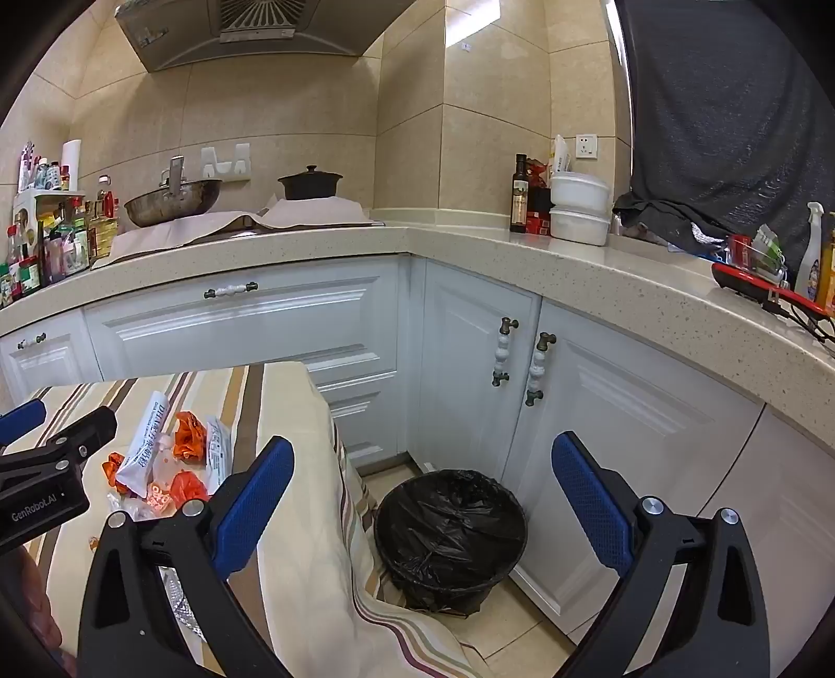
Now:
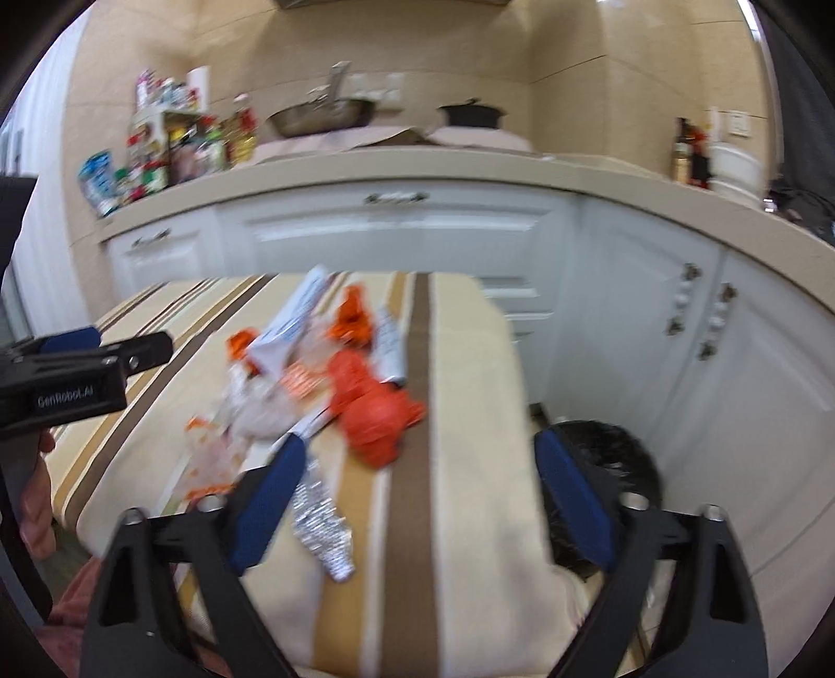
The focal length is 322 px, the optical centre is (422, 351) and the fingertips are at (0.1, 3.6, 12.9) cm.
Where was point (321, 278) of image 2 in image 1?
[161, 400]
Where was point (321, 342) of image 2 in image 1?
[167, 463]
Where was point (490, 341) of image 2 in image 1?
[306, 436]
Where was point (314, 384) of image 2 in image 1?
[167, 500]
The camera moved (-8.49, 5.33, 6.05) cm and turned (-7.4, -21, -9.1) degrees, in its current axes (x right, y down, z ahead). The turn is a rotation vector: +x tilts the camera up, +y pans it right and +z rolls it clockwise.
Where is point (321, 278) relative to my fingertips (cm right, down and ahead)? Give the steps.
Same point in image 1: (161, 400)
Lens distortion: too large to triangulate
Estimated depth ~ 32.4 cm
Right of the camera ~ -10.7 cm
Down from the camera ~ -7.8 cm
From the fingertips = (right, down, depth) - fingertips = (-10.7, -7.8, 32.4) - (0.1, 3.6, 12.9) = (-10.8, -11.4, 19.5) cm
Between the fingers? no
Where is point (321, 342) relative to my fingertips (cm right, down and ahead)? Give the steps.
Same point in image 1: (167, 463)
Lens distortion: too large to triangulate
Estimated depth ~ 26.4 cm
Right of the camera ~ -8.5 cm
Down from the camera ~ -0.8 cm
From the fingertips = (right, down, depth) - fingertips = (-8.5, -0.8, 26.4) - (0.1, 3.6, 12.9) = (-8.6, -4.4, 13.5) cm
Between the fingers? no
